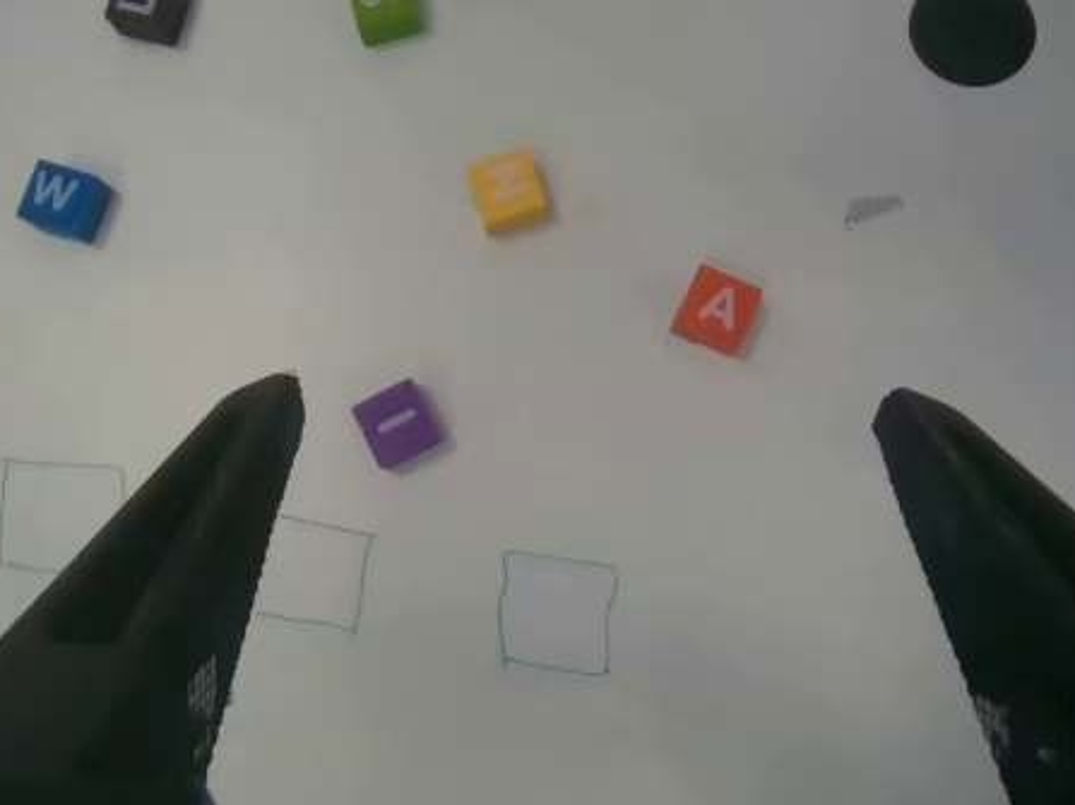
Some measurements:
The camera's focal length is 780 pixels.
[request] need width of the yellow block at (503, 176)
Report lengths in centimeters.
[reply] 3 cm
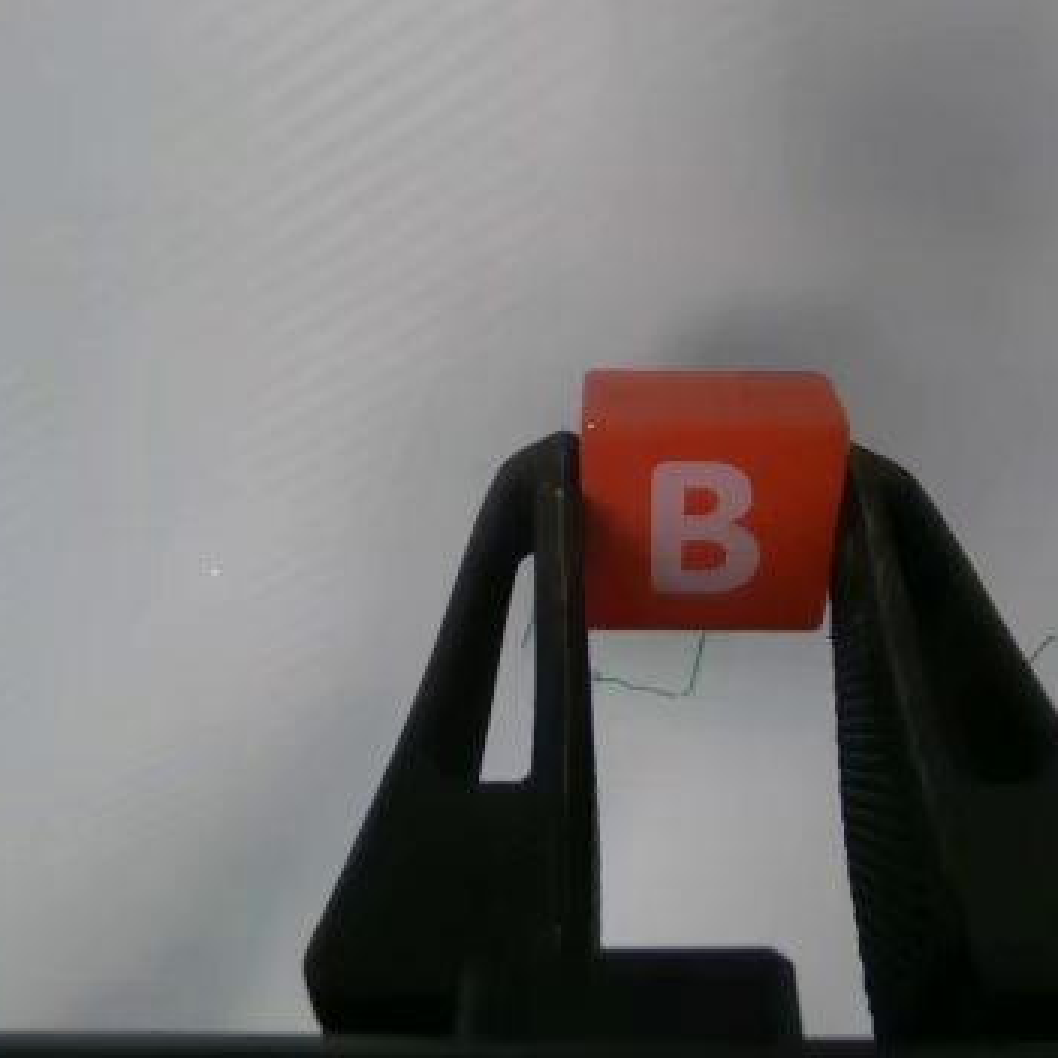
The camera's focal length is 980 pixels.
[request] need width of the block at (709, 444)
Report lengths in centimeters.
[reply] 3 cm
